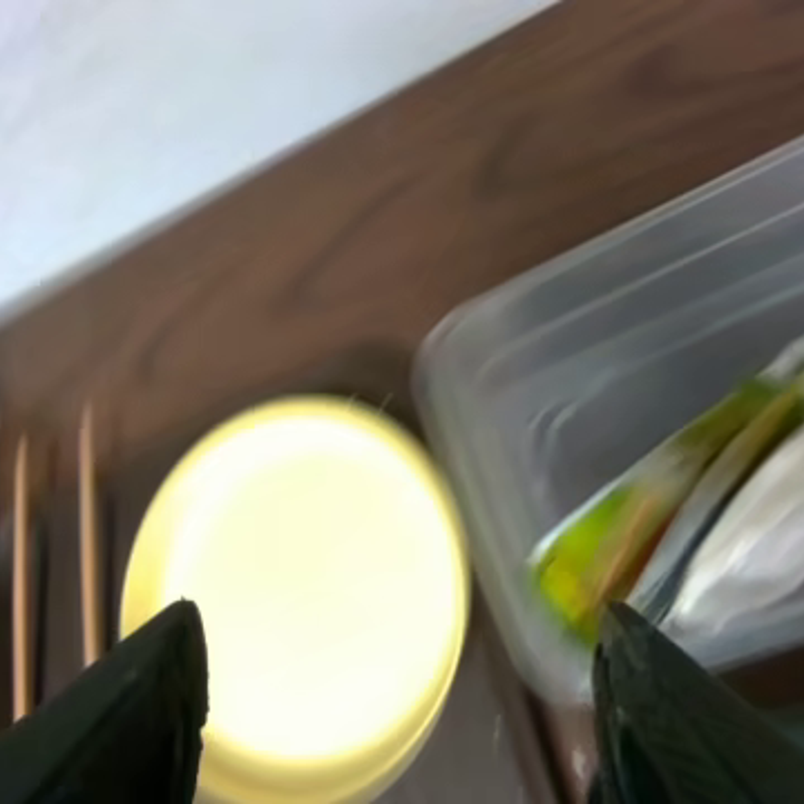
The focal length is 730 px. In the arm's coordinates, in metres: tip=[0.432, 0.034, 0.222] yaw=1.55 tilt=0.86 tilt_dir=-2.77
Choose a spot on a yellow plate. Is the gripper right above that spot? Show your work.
Yellow plate: pixel (300, 532)
Where the gripper would land: (619, 664)
Gap right in the image: about -0.148 m
Gap up in the image: about 0.061 m
Image right, in the arm's axes = (cos(yaw), sin(yaw)) = (cos(1.55), sin(1.55)) = (0.021, 1.000)
Image up, in the arm's axes = (-sin(yaw), cos(yaw)) = (-1.000, 0.021)
Move = gap right * image right + gap up * image up = -0.148 * (0.021, 1.000) + 0.061 * (-1.000, 0.021) = (-0.064, -0.147) m
New position = tip + move = (0.432, 0.034) + (-0.064, -0.147) = (0.368, -0.113) m
Distance to move = sqrt((-0.064)^2 + (-0.147)^2) = 0.160 m
Lined up (within 0.02 m)? 0.160 >= 0.02, so no
